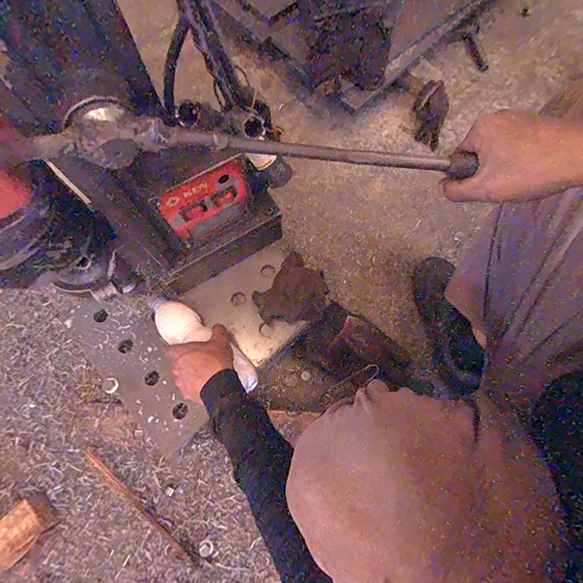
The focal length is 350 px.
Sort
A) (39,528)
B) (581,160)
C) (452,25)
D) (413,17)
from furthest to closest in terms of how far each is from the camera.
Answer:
(452,25)
(413,17)
(39,528)
(581,160)

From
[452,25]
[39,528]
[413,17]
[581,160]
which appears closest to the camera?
[581,160]

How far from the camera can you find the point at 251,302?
0.627 metres

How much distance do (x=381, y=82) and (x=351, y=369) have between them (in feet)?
2.218

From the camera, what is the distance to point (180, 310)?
575 mm

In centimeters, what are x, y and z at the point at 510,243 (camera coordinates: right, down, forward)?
(31.9, -7.0, 51.0)

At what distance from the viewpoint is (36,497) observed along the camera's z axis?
2.090 ft

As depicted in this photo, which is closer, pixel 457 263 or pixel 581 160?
pixel 581 160

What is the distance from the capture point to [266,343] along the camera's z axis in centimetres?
61.1

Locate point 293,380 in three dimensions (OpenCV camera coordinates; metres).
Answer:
(0.005, 0.177, 0.691)

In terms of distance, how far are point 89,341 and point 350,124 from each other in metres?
0.757

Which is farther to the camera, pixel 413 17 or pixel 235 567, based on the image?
pixel 413 17

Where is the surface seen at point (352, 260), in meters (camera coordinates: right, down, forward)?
(0.135, -0.068, 0.777)

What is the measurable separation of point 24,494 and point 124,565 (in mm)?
225

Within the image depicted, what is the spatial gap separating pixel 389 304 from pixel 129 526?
65.5 centimetres

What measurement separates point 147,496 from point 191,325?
350 mm

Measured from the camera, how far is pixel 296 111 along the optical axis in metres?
0.882

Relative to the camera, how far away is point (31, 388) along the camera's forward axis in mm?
696

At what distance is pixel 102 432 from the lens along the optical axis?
2.138 ft

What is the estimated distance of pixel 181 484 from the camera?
0.651 meters

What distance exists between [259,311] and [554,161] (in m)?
0.460

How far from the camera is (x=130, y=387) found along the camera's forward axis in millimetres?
592

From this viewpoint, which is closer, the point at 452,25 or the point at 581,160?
the point at 581,160
